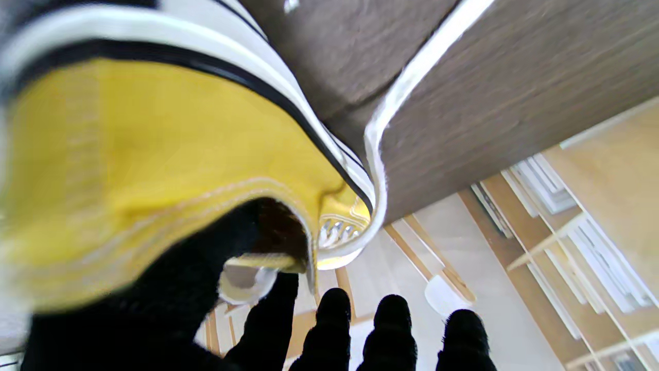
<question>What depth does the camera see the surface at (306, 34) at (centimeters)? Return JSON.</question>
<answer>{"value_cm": 9.8}</answer>
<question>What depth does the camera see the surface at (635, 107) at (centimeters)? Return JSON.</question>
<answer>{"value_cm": 31.1}</answer>
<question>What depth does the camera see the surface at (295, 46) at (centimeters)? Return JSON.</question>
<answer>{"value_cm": 10.0}</answer>
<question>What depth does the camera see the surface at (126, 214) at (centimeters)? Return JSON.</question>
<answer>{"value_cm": 5.5}</answer>
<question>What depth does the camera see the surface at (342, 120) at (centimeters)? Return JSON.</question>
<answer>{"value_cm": 14.6}</answer>
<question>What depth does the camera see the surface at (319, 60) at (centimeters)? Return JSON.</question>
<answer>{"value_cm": 11.0}</answer>
